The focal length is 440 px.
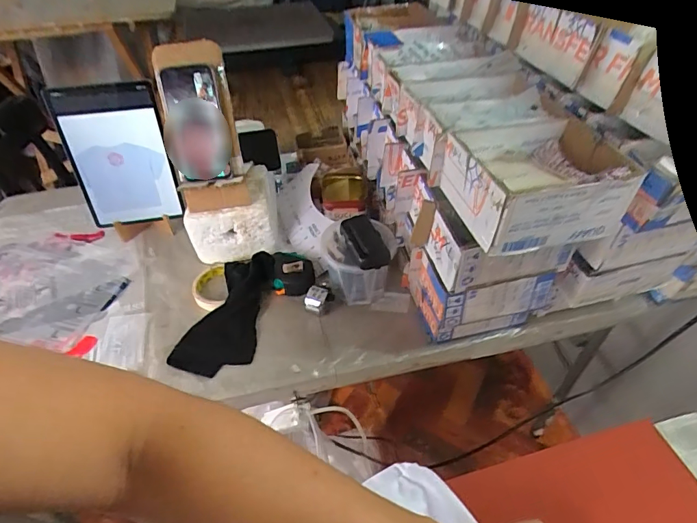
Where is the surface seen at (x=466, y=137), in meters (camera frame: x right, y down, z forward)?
(0.134, -0.140, 0.502)

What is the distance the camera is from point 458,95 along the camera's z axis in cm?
59.4

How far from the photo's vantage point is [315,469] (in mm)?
299

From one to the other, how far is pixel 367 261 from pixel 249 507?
411 mm

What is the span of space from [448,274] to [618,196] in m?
0.191

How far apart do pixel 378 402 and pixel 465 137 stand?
1104 mm

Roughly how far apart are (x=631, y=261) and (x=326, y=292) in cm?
42.2

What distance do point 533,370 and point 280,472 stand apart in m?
1.337

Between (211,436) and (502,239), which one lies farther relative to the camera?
(502,239)

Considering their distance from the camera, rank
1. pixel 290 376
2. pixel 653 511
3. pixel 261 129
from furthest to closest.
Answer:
1. pixel 261 129
2. pixel 290 376
3. pixel 653 511

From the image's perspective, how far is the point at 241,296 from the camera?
0.744 metres

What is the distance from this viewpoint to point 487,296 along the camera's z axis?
0.567 metres

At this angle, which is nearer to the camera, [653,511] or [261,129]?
[653,511]

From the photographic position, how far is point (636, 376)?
91.3 centimetres

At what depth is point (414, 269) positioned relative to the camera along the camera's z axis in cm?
64.9

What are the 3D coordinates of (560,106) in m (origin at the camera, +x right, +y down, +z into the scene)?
(0.265, -0.194, 0.555)

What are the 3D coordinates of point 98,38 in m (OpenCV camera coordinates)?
(-1.153, -1.027, 2.048)

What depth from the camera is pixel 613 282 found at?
59.7 centimetres

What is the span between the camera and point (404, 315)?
71.6 centimetres

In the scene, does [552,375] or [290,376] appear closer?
[290,376]

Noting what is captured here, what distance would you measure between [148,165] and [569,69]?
0.696 metres

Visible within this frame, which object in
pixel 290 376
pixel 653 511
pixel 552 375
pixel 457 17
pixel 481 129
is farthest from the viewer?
pixel 552 375

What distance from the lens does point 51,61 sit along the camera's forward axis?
7.193ft
